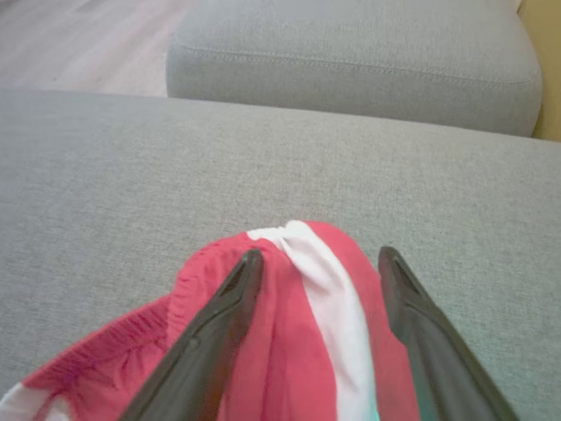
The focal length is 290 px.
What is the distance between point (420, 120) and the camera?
383mm

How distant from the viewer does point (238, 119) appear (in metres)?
0.265

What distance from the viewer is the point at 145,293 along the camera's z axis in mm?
159

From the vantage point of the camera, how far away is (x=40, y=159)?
0.243m

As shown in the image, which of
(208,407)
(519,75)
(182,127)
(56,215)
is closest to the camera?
(208,407)

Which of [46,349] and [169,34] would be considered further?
[169,34]

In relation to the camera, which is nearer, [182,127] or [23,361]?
[23,361]

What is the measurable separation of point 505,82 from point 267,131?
337 mm

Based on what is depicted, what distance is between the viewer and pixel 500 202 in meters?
0.183

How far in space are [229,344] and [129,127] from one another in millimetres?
244

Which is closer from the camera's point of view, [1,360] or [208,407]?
[208,407]

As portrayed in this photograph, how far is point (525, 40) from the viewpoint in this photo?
39.5 cm

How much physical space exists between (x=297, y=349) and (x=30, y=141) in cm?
28.9

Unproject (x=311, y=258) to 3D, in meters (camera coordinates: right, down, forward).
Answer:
(0.012, 0.019, 0.110)

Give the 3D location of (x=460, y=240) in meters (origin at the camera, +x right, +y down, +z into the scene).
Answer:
(0.111, 0.018, 0.164)

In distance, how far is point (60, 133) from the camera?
26.7 cm

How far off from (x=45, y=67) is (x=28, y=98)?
110.9cm

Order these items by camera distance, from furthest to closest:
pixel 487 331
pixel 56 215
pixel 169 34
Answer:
1. pixel 169 34
2. pixel 56 215
3. pixel 487 331

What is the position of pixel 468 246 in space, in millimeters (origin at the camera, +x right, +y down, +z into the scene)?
(114, 21, 161)

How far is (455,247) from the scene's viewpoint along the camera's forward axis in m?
0.162

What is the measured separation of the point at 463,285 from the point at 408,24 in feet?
1.290

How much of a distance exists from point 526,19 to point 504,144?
1.444ft

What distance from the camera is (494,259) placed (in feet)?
0.507
